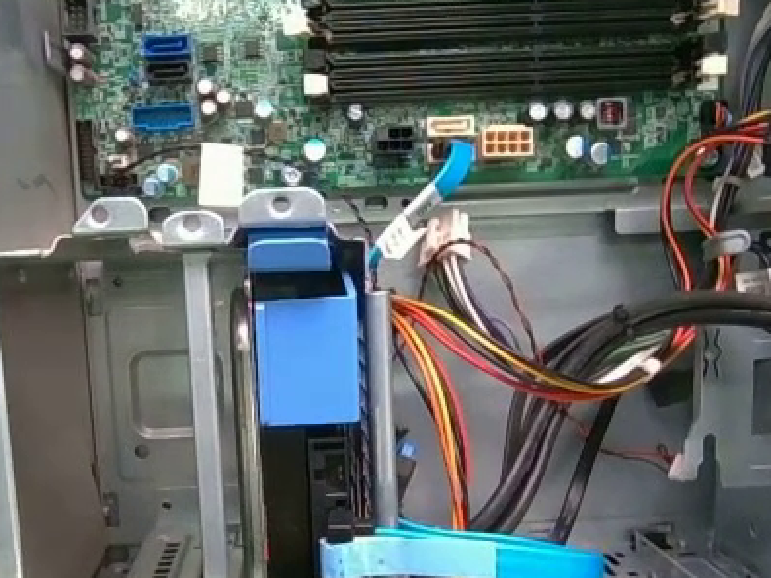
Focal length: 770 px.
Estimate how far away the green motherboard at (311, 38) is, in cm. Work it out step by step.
Physical span ≈ 20.9 cm
Edges: (67, 38), (615, 38)
Span in pixels = 615 - 67 = 548 px
Distance = focal length * physical span / span in pixels = 770 * 20.9 / 548 = 29.4 cm
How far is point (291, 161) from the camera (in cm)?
30.0
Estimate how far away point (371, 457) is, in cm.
17.6
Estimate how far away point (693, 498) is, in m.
0.333
